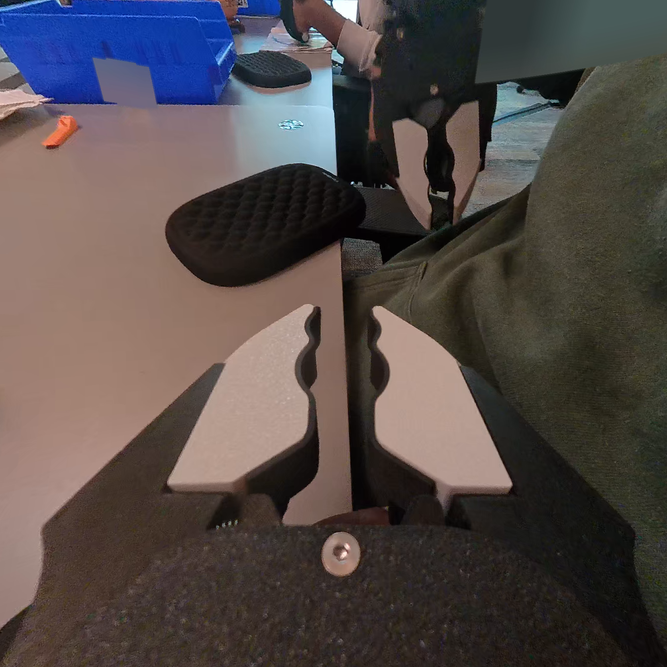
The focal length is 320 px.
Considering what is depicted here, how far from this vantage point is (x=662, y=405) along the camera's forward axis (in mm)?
123

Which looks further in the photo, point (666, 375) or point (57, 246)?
point (57, 246)

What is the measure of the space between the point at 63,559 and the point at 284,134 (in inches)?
19.99

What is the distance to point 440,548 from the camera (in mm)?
49

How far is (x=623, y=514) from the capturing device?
0.126 metres

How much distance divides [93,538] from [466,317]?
0.216m

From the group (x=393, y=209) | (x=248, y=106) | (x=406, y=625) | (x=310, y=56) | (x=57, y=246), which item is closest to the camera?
(x=406, y=625)

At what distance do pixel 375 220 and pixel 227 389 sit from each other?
14.17 inches

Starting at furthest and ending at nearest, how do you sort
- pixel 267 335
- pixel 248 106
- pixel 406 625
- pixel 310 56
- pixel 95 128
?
pixel 310 56 > pixel 248 106 > pixel 95 128 > pixel 267 335 > pixel 406 625

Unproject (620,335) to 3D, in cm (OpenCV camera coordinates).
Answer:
(13.2, 0.0, 14.1)

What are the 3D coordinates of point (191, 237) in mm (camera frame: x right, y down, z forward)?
(-120, -83, 279)

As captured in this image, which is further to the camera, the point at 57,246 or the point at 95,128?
the point at 95,128

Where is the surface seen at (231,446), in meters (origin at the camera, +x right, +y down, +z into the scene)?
(-0.022, 0.024, 0.070)

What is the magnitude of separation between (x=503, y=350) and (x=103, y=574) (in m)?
0.197

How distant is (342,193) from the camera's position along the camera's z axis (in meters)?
0.320

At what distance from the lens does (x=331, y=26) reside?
758mm

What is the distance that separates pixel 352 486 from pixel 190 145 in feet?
1.498

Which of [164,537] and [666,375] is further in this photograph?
[666,375]

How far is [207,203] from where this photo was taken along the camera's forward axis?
0.309 m

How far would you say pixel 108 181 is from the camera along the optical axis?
1.215ft

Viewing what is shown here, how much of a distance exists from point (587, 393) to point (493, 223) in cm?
16.3

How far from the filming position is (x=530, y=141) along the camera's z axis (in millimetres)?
2127

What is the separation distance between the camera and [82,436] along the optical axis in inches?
7.66
